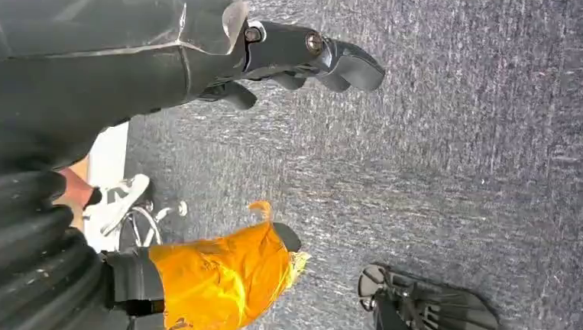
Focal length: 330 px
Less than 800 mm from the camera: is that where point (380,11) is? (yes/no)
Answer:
Yes.
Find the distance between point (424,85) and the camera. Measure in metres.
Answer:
0.523 m.
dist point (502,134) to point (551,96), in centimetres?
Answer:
7.2 cm.
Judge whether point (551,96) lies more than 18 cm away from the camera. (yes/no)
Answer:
Yes.
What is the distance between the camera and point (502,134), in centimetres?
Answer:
45.6 cm.
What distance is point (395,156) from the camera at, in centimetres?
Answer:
55.1 cm.
